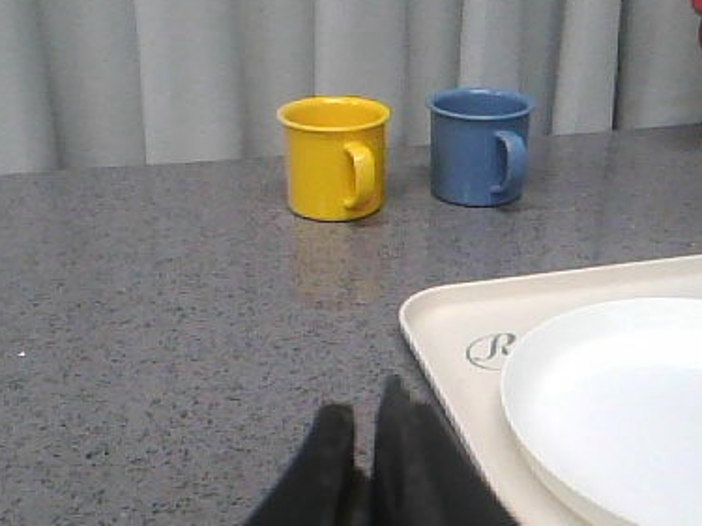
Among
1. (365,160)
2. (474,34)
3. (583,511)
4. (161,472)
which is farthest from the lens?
(474,34)

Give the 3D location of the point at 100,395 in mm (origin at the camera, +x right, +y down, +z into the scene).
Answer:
(-117, 62, 435)

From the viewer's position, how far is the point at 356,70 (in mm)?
748

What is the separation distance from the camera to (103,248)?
593 mm

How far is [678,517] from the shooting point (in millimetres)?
344

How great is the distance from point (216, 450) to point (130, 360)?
3.64 inches

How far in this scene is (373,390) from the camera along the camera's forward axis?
43.5cm

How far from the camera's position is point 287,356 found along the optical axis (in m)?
0.465

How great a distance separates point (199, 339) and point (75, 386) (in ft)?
0.222

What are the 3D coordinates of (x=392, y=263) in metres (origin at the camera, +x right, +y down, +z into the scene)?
(0.026, 0.000, 0.567)

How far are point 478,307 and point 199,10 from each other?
0.345 metres

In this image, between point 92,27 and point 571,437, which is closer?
point 571,437

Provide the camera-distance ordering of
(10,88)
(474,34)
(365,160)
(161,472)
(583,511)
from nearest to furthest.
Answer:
(583,511)
(161,472)
(365,160)
(10,88)
(474,34)

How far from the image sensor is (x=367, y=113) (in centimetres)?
64.5

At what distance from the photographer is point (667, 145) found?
0.774 metres

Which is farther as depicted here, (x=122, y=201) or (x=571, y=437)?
(x=122, y=201)

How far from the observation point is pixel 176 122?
2.404 feet

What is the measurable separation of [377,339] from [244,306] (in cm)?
8.4

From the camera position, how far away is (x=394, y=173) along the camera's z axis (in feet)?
2.362

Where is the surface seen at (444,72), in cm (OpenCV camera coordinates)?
(8.0, -16.2, 77.8)

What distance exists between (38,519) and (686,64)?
26.38 inches

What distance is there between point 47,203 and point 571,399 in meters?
0.418

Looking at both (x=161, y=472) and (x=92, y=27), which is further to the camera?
(x=92, y=27)
